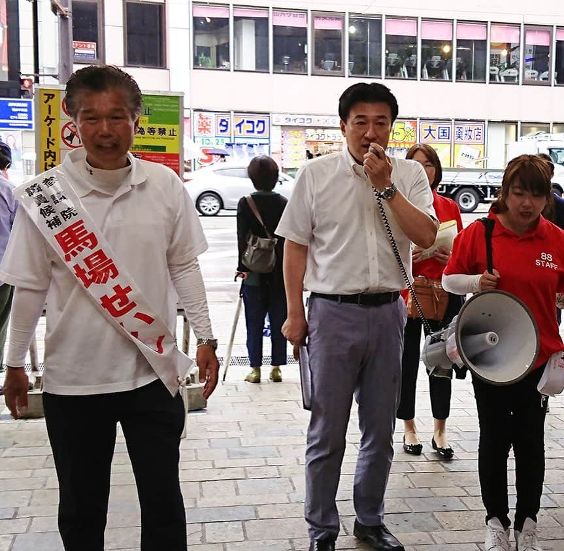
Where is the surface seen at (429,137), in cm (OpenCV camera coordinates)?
(538, -505, 2753)

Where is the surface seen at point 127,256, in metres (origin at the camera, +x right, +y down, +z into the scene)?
(-0.48, -0.06, 2.35)

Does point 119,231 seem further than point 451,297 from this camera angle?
No

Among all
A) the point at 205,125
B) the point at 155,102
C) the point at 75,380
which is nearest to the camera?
the point at 75,380

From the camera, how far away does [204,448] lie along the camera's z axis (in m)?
4.39

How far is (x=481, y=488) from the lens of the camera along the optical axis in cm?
316

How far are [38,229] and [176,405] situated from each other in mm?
703

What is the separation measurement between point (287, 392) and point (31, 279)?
356 cm

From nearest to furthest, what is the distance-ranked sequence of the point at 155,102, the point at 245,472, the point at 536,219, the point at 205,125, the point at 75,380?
the point at 75,380, the point at 536,219, the point at 245,472, the point at 155,102, the point at 205,125

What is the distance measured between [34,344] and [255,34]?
22.7 meters

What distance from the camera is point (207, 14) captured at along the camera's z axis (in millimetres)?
26109

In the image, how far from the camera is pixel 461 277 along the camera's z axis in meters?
3.18

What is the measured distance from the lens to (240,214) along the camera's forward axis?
590 centimetres

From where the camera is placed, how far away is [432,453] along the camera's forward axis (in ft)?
14.2

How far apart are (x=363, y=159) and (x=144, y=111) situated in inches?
103

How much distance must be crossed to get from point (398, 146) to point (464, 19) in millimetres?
5358

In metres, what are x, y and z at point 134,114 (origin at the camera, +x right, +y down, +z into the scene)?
(-0.47, -0.51, 2.39)

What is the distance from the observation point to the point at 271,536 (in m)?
3.29

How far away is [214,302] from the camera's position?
9578 mm

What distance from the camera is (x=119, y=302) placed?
2322 mm

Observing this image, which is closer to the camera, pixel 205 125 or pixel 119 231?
pixel 119 231

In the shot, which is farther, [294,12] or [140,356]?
[294,12]

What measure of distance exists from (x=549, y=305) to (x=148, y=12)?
24.7 meters
